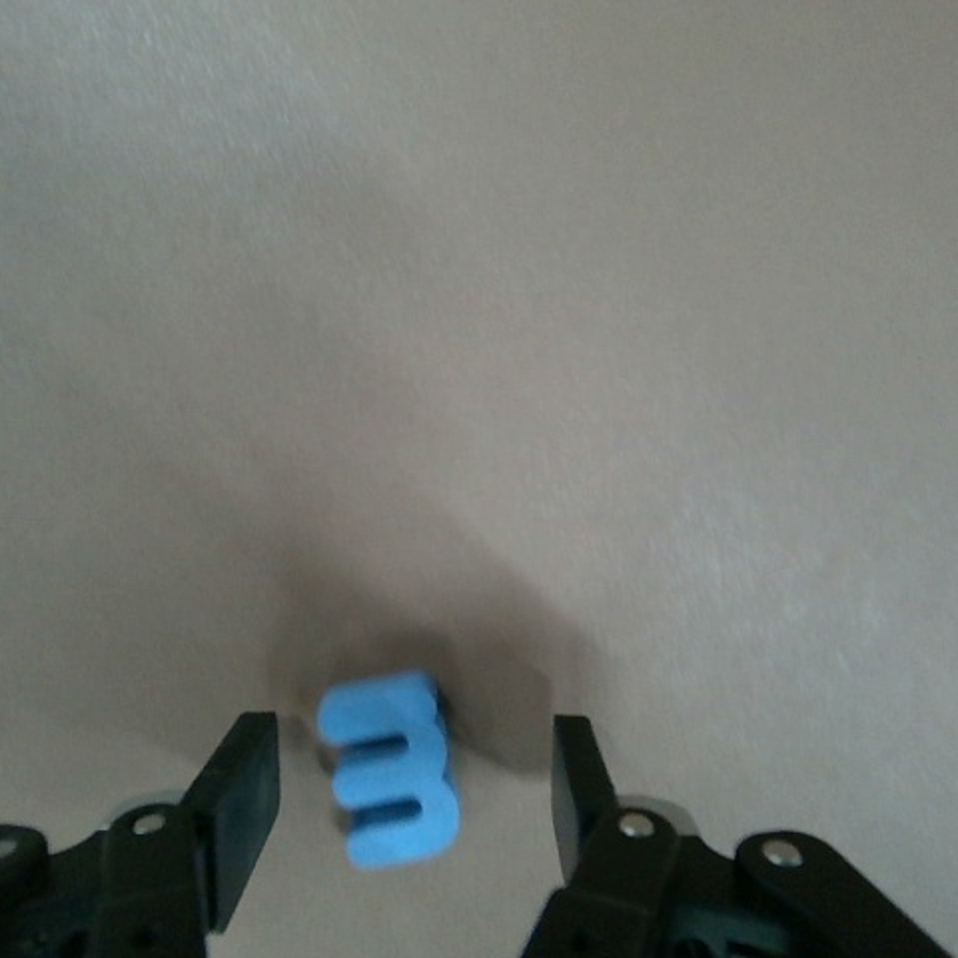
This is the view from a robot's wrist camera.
The span of the blue letter seen at (390, 775) from edge to edge is 1 in.
The blue letter seen at (390, 775) lies at roughly 6 in from the camera.
